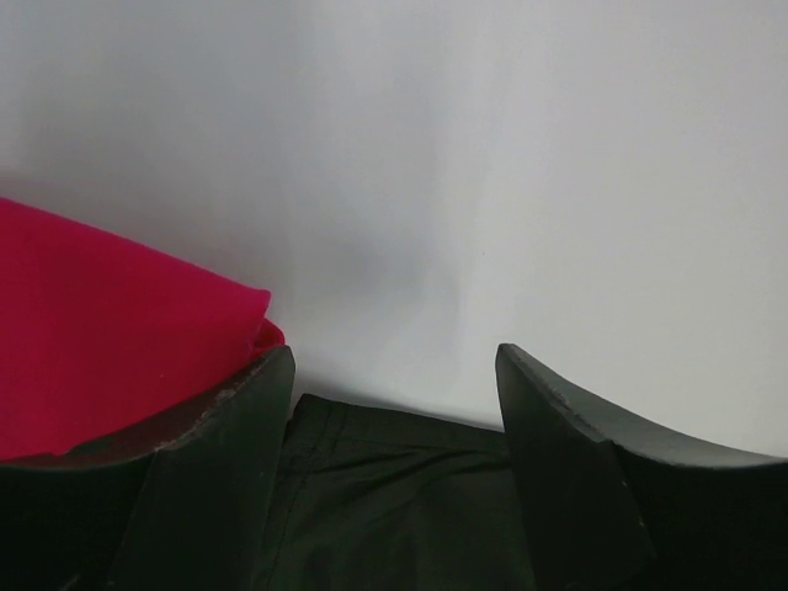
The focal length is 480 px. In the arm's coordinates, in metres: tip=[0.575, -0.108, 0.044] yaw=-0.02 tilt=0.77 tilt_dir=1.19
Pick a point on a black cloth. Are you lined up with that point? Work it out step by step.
Black cloth: at (392, 499)
Where the gripper would land if lowered vertically: (367, 334)
Gap right in the image ≈ 0.009 m
Gap up in the image ≈ -0.069 m
Image right, in the arm's axes = (cos(yaw), sin(yaw)) = (cos(-0.02), sin(-0.02)) = (1.000, -0.020)
Image up, in the arm's axes = (-sin(yaw), cos(yaw)) = (0.020, 1.000)
Move = gap right * image right + gap up * image up = 0.009 * (1.000, -0.020) + (-0.069) * (0.020, 1.000) = (0.008, -0.069) m
Goal = tip + move = (0.575, -0.108) + (0.008, -0.069) = (0.583, -0.177) m
Distance to move = sqrt(0.008^2 + (-0.069)^2) = 0.069 m
Lined up (within 0.02 m)? 0.069 >= 0.02, so no
